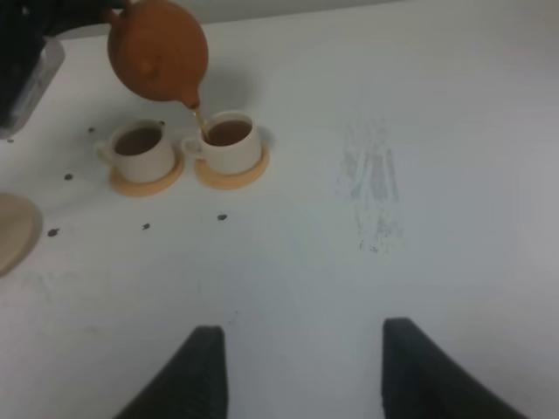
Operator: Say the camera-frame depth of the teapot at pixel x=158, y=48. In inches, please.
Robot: 15.9 in
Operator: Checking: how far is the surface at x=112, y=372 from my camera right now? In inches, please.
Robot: 15.4 in
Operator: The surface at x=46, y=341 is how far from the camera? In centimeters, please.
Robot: 41.7 cm
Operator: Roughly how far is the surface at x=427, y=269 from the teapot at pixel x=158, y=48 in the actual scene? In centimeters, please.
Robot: 26.8 cm
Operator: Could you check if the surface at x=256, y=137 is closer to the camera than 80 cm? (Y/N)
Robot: Y
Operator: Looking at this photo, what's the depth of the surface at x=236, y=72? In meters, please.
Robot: 0.629 m
